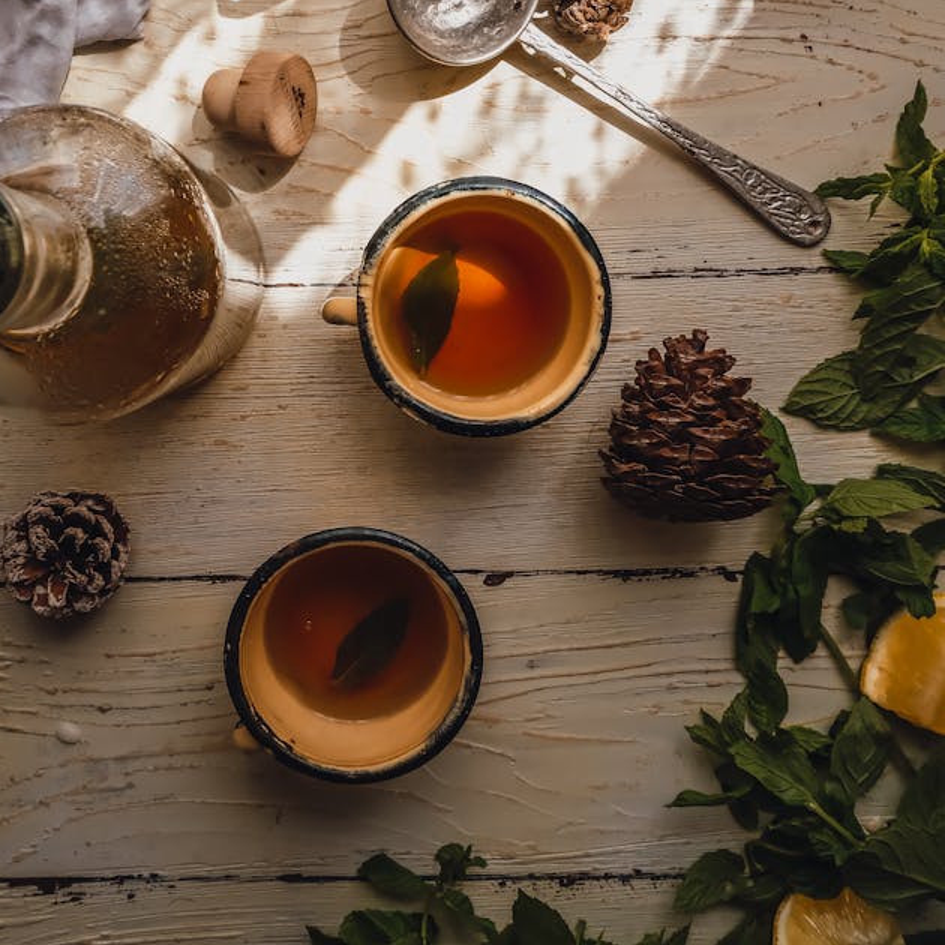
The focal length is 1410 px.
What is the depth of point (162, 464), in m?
0.547
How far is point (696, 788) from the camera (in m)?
0.546
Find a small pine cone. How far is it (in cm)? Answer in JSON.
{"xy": [687, 438], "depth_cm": 50.8}
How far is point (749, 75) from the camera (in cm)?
55.6
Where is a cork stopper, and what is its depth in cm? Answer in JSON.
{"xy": [266, 102], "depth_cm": 51.5}
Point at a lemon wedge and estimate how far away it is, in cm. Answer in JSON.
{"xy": [833, 929], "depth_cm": 52.9}
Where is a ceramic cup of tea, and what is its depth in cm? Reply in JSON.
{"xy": [479, 306], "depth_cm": 51.8}
